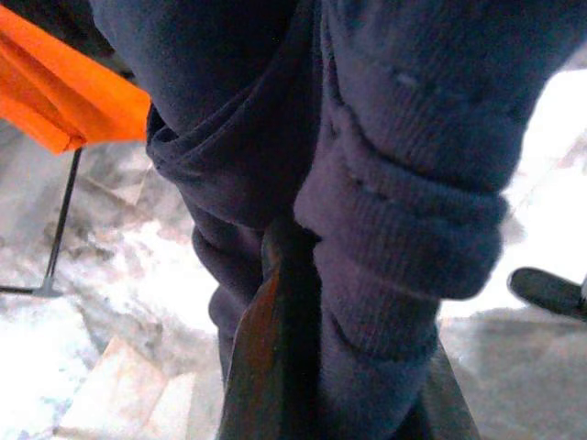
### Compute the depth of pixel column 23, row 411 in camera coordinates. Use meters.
0.88 m.

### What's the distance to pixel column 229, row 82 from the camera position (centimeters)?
8 cm.

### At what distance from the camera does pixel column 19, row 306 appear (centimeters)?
97 cm.

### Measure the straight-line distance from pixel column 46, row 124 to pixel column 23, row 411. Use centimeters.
71 cm.

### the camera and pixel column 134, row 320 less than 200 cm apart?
Yes.

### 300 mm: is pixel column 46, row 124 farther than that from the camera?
Yes.

